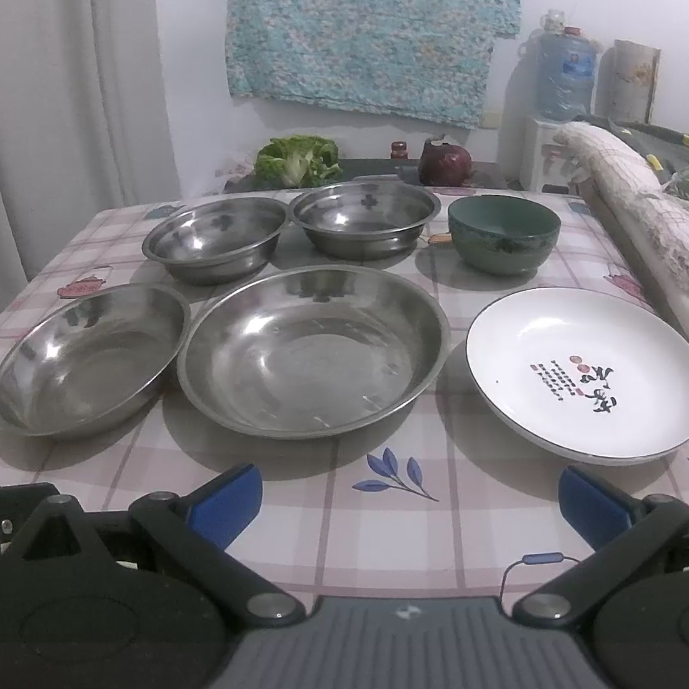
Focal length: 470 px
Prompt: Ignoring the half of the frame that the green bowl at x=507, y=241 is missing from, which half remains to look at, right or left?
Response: right

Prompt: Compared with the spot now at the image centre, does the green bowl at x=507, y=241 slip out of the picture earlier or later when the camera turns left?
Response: earlier

